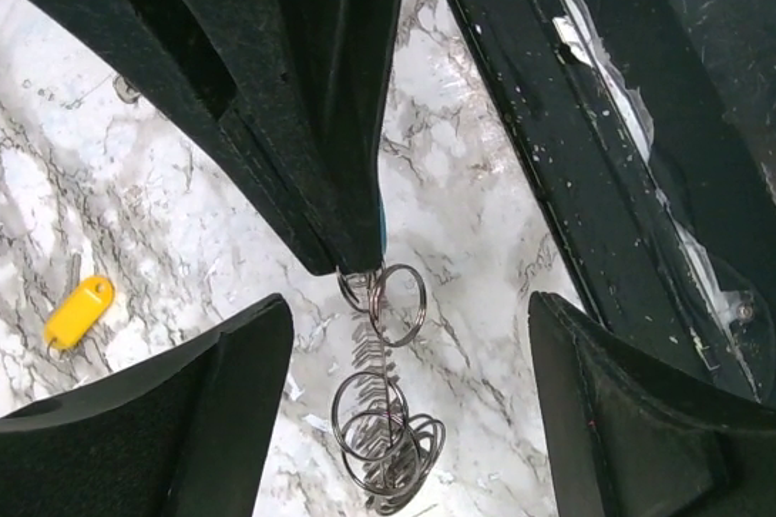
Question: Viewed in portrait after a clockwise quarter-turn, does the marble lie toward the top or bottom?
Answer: Top

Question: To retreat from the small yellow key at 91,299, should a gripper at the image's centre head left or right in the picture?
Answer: Right

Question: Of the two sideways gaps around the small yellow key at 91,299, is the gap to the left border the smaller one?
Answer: Yes

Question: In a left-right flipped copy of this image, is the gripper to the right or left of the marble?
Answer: Left

